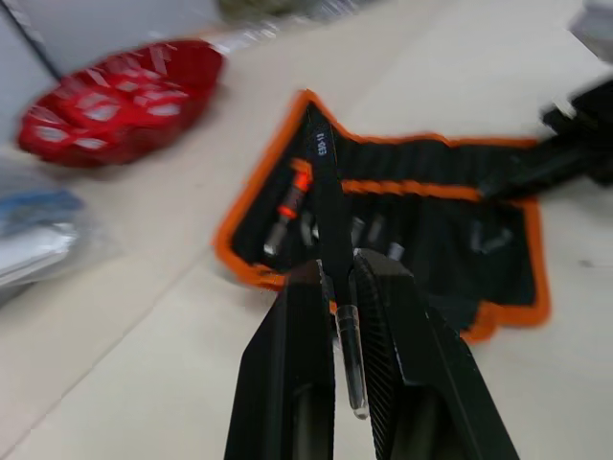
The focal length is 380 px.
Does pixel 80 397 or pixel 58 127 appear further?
pixel 58 127

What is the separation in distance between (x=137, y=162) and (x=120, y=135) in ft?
0.163

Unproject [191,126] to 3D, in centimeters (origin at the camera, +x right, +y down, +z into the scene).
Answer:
(-13.1, -11.6, 42.6)

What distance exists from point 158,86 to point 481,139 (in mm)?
388

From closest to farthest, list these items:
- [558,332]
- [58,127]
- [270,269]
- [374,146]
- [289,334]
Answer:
1. [289,334]
2. [558,332]
3. [270,269]
4. [374,146]
5. [58,127]

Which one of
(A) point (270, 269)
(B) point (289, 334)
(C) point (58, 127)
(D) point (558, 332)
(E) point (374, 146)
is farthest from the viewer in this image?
(C) point (58, 127)

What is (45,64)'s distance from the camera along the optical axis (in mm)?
551

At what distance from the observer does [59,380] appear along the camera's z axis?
235mm

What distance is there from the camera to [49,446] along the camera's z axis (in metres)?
0.207

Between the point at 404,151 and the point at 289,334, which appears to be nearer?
the point at 289,334

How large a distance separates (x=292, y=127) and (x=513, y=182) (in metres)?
0.177

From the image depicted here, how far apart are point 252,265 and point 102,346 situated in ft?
0.366

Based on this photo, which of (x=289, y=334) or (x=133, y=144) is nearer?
(x=289, y=334)

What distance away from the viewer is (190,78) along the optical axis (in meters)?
0.474

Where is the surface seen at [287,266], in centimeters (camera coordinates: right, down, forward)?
(-1.3, 2.5, 25.3)

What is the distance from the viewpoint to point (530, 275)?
0.215 metres

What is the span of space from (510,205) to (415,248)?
0.247ft

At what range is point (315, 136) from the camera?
0.146 meters

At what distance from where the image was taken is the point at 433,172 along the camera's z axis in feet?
0.921

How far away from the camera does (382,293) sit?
0.073 meters

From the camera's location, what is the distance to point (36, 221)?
0.908 ft

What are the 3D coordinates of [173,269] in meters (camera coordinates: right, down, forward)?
(-0.099, 0.030, 0.279)

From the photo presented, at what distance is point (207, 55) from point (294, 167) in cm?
25.6
